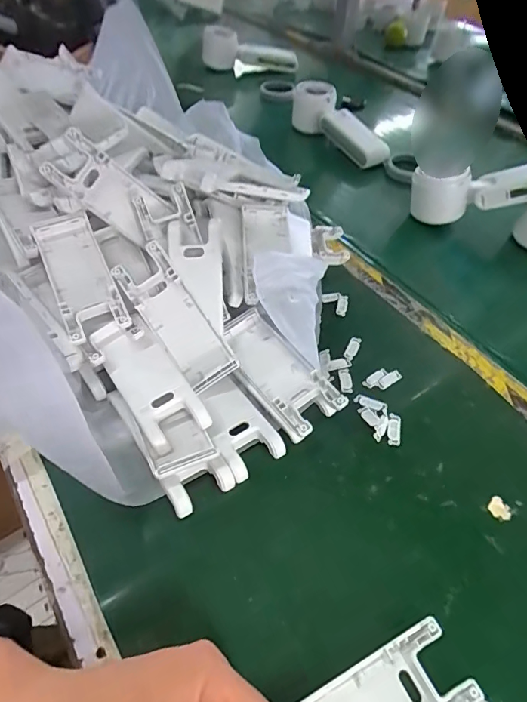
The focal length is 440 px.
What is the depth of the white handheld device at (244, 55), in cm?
73.9
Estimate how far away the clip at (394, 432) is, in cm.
29.8
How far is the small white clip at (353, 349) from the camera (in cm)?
35.2
